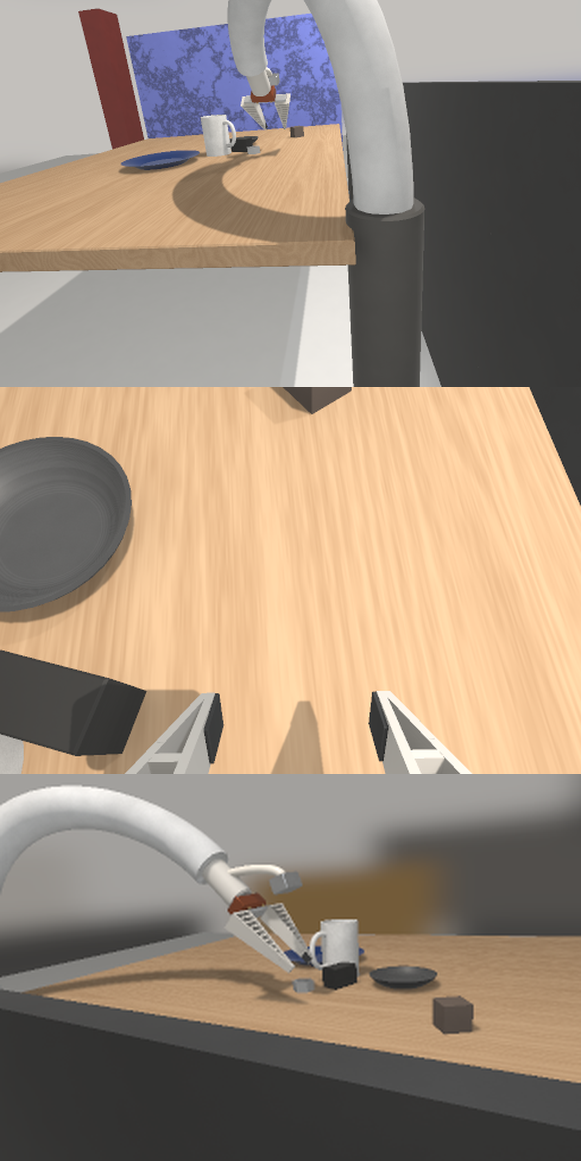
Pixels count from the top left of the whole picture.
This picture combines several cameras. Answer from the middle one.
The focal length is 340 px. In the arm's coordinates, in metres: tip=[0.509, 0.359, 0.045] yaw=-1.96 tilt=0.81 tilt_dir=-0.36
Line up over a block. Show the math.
Block: at (51, 705)
Spot straight below the gripper: (300, 720)
Offset right in the image ~ -0.096 m
Offset up in the image ~ 0.005 m
Image right, in the arm's axes = (cos(yaw), sin(yaw)) = (cos(-1.96), sin(-1.96)) = (-0.379, -0.925)
Image up, in the arm's axes = (-sin(yaw), cos(yaw)) = (0.925, -0.379)
Move = offset right * image right + offset up * image up = -0.096 * (-0.379, -0.925) + 0.005 * (0.925, -0.379) = (0.041, 0.087) m
Target = tip + move = (0.509, 0.359) + (0.041, 0.087) = (0.550, 0.446) m
Length of the move = sqrt(0.041**2 + 0.087**2) = 0.096 m
Lined up before moving (within 0.02 m)? 0.096 >= 0.02, so no
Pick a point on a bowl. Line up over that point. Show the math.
Bowl: at (40, 521)
Spot straight below the gripper: (300, 720)
Offset right in the image ~ -0.150 m
Offset up in the image ~ 0.116 m
Image right, in the arm's axes = (cos(yaw), sin(yaw)) = (cos(-1.96), sin(-1.96)) = (-0.379, -0.925)
Image up, in the arm's axes = (-sin(yaw), cos(yaw)) = (0.925, -0.379)
Move = offset right * image right + offset up * image up = -0.150 * (-0.379, -0.925) + 0.116 * (0.925, -0.379) = (0.164, 0.095) m
Target = tip + move = (0.509, 0.359) + (0.164, 0.095) = (0.673, 0.454) m
Length of the move = sqrt(0.164**2 + 0.095**2) = 0.190 m
Lined up before moving (within 0.02 m)? 0.190 >= 0.02, so no
